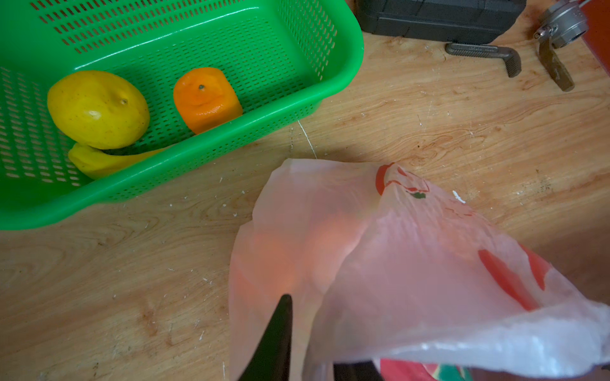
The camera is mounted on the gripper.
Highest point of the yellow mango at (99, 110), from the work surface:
0.082 metres
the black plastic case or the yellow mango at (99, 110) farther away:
the black plastic case
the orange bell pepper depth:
0.243 metres
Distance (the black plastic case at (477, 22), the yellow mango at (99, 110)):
0.501 metres
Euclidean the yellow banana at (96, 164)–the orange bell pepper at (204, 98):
0.133 metres
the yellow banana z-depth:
0.231 metres
